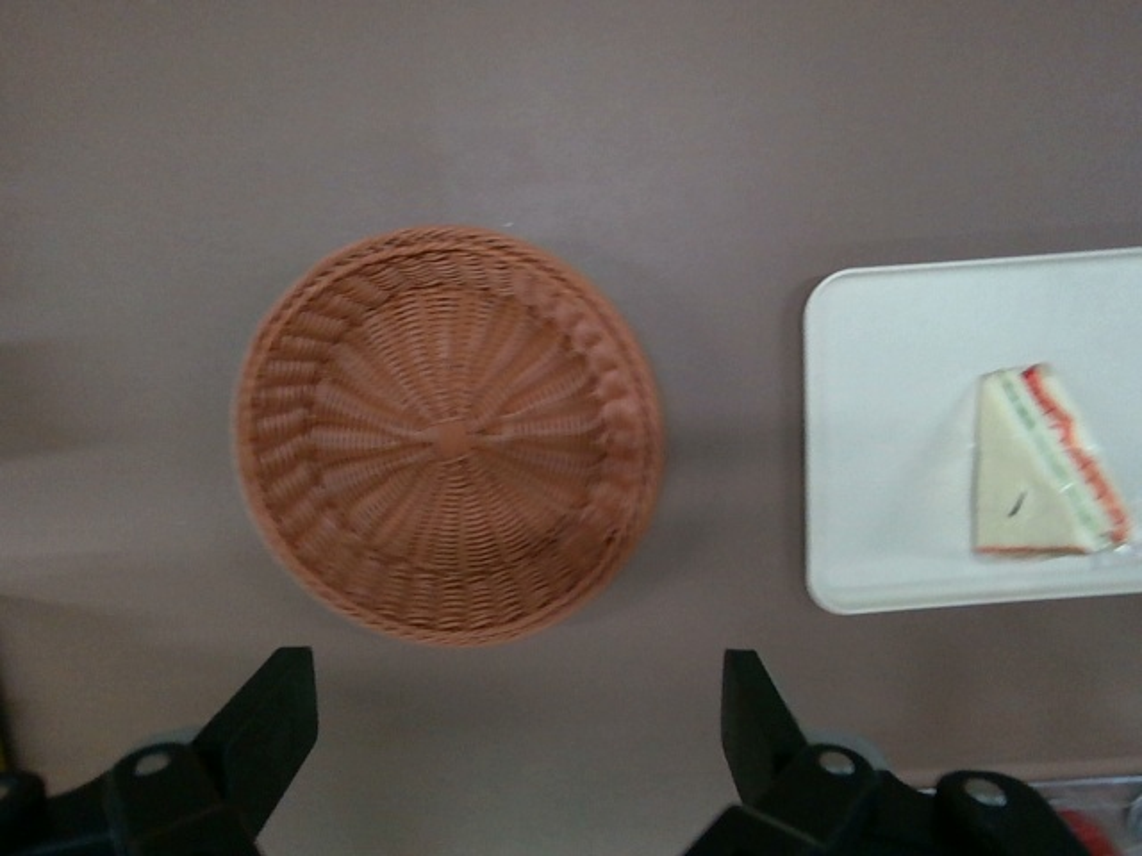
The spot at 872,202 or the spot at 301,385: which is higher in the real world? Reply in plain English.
It's the spot at 301,385.
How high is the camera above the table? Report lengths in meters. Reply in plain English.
It's 0.516 meters up.
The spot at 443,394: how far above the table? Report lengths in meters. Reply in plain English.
It's 0.016 meters up.
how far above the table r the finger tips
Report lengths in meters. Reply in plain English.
The drop is 0.366 meters.
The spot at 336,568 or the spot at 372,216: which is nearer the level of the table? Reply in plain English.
It's the spot at 372,216.
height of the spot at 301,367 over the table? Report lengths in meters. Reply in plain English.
Its height is 0.029 meters.
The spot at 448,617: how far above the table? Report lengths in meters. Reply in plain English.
It's 0.043 meters up.
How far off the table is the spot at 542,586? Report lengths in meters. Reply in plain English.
It's 0.036 meters up.
